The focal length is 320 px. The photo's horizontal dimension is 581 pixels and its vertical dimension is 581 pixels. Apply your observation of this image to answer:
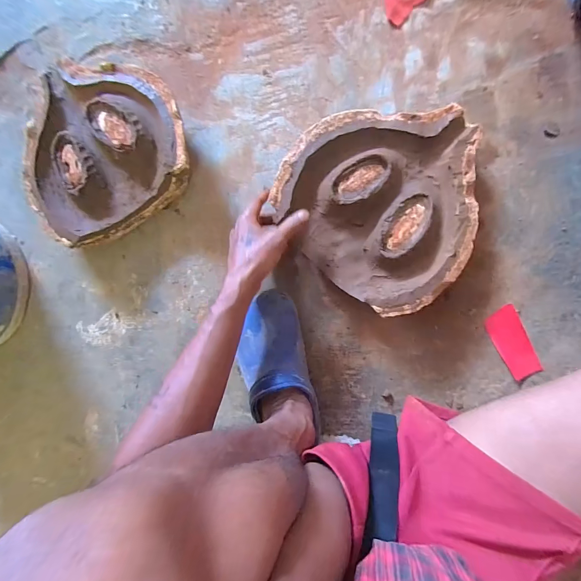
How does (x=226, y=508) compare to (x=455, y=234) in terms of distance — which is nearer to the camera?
(x=226, y=508)

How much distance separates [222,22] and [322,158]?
0.930ft

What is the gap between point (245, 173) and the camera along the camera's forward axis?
0.51 meters

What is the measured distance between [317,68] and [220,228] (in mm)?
284

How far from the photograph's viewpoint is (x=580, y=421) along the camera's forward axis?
0.34m

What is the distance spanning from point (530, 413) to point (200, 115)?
614 mm

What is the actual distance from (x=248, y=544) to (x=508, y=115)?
578 mm

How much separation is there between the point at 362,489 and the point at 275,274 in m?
0.31

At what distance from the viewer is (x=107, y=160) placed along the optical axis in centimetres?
48.1

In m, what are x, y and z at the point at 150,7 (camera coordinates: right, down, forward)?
(-0.219, -0.445, 0.499)

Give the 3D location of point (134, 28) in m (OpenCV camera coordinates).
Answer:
(-0.249, -0.418, 0.507)

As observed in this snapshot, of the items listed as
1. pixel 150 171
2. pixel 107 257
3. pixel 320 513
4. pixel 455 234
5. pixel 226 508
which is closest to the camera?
pixel 226 508

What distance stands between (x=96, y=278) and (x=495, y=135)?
0.66m

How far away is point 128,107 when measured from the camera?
459mm

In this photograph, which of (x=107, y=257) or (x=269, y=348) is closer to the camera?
(x=269, y=348)

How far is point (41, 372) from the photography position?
0.57 meters

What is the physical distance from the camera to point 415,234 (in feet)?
1.39

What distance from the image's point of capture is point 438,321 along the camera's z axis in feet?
1.59

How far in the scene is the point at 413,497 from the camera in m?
0.36

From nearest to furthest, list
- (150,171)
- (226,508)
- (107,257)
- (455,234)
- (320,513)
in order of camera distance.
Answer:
(226,508), (320,513), (455,234), (150,171), (107,257)

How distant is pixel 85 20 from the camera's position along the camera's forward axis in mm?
511

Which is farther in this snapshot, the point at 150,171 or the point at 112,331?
the point at 112,331

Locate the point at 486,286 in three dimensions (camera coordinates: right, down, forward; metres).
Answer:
(0.294, -0.006, 0.476)
